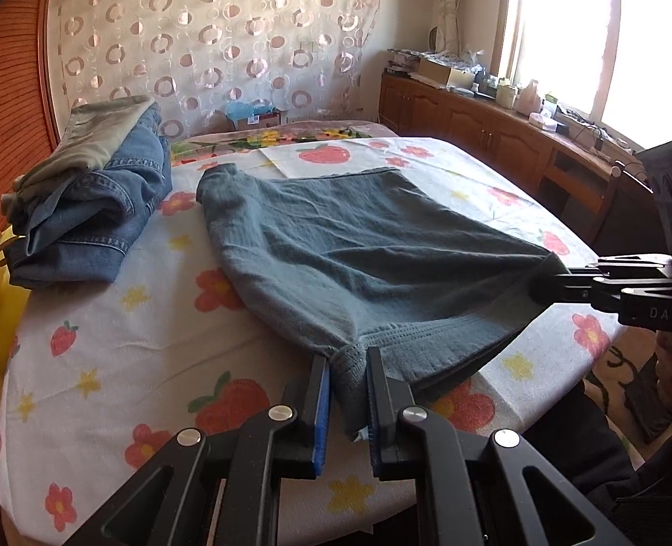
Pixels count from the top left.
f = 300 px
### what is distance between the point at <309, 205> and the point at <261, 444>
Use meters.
0.257 meters.

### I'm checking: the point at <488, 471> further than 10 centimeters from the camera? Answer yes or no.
No.

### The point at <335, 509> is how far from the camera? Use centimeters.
11.6 centimeters.

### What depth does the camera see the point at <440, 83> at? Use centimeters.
152.1 centimeters.

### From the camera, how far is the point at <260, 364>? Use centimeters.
17.8 centimeters.

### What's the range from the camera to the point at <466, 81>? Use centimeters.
147.8 centimeters.

